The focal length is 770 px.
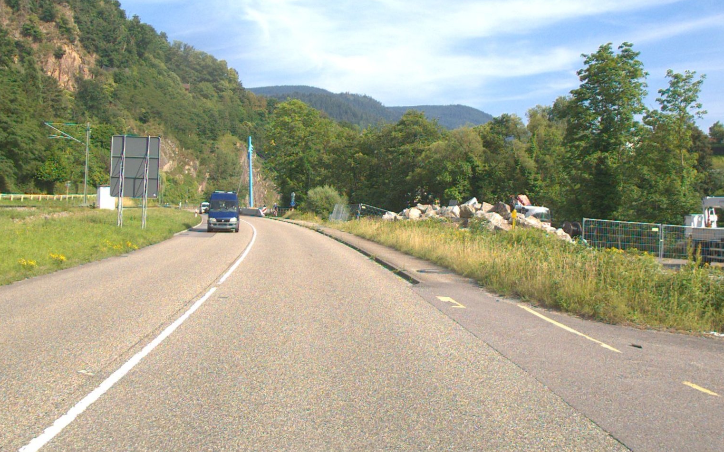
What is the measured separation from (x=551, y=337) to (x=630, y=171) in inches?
1833

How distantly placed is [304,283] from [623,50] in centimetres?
4922

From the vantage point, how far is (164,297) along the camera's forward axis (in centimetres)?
1359

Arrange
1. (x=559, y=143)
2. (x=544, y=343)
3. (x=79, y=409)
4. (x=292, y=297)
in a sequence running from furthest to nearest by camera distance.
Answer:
1. (x=559, y=143)
2. (x=292, y=297)
3. (x=544, y=343)
4. (x=79, y=409)

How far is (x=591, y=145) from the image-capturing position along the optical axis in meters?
58.7

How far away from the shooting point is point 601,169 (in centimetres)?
5912

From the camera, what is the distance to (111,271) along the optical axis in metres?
18.6

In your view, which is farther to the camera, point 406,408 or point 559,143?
point 559,143

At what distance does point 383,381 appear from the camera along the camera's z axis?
23.4 ft

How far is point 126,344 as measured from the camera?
28.9 ft

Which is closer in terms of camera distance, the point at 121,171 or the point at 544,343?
the point at 544,343

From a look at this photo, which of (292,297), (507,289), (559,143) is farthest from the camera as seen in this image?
(559,143)

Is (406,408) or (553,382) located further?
(553,382)

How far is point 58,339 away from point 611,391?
246 inches

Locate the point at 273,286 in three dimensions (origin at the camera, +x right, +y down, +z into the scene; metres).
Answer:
(-1.84, 1.19, 15.83)

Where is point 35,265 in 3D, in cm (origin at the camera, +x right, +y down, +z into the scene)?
(-752, 88, 1742)

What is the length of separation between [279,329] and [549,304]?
550 cm

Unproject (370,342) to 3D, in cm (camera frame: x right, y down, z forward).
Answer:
(9, 131, 910)

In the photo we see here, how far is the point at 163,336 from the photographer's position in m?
9.40

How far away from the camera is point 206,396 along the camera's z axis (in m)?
6.36

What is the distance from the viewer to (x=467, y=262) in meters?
18.6

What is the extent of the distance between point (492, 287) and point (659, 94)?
40984 mm

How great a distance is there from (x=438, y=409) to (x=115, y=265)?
1662 cm
